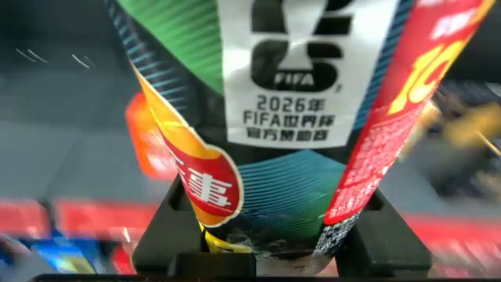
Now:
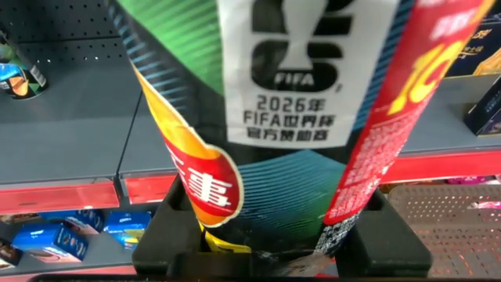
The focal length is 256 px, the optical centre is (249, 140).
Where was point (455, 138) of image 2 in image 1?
[431, 209]
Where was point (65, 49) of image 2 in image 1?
[40, 48]
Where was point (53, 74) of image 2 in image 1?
[22, 71]
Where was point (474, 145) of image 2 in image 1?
[449, 220]
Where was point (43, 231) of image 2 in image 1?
out of view
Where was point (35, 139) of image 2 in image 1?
out of view
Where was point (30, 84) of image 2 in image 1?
out of view
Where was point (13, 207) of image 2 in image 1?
out of view
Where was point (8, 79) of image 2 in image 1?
out of view
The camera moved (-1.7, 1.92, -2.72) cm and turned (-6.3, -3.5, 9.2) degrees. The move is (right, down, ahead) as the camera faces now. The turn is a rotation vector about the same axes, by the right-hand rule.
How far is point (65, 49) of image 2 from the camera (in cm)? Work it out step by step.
Match in image 1: (40, 48)
Lens distortion: small
Corrected for the turn = (40, 48) rotated by (6.3, 3.5, -9.2) degrees = (44, 54)
Shift in x = 44 - 65 = -21 px
Pixels from centre = 44 - 249 = -205 px
Depth = (focal length · move right - pixels from centre · move ahead) / shift = (256 · (-1.7) - (-205) · (-2.72)) / (-21) = (-435.2 - 557.6) / (-21) = -992.8 / (-21) = 47.3 cm
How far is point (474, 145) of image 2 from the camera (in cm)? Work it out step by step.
Match in image 1: (449, 220)
Lens distortion: small
Corrected for the turn = (449, 220) rotated by (6.3, 3.5, -9.2) degrees = (479, 159)
Shift in y = 159 - 145 = 14 px
Pixels from centre = 159 - 140 = 19 px
Depth = (focal length · move down - pixels from centre · move ahead) / shift = (256 · 1.92 - 19 · (-2.72)) / 14 = (491.52 - (-51.68)) / 14 = 543.2 / 14 = 38.8 cm
